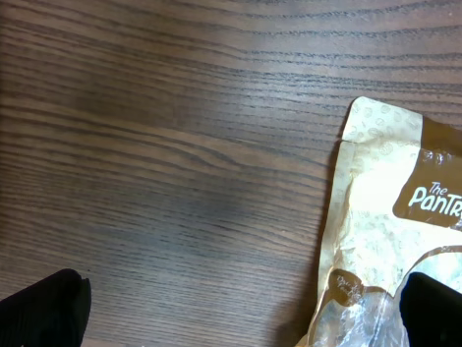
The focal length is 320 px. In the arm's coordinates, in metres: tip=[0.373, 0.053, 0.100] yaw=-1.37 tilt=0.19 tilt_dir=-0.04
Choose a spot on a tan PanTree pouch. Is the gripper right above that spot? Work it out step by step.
Tan PanTree pouch: at (439, 209)
Spot straight below the gripper: (227, 184)
Offset right in the picture ≈ 0.131 m
Offset up in the picture ≈ -0.013 m
Picture right, in the arm's axes = (cos(yaw), sin(yaw)) = (cos(-1.37), sin(-1.37)) = (0.199, -0.980)
Picture up, in the arm's axes = (-sin(yaw), cos(yaw)) = (0.980, 0.199)
Move = offset right * picture right + offset up * picture up = 0.131 * (0.199, -0.980) + (-0.013) * (0.980, 0.199) = (0.013, -0.131) m
New position = tip + move = (0.373, 0.053) + (0.013, -0.131) = (0.386, -0.078) m
Distance to move = sqrt(0.013^2 + (-0.131)^2) = 0.132 m
Lined up (within 0.02 m)? 0.132 >= 0.02, so no
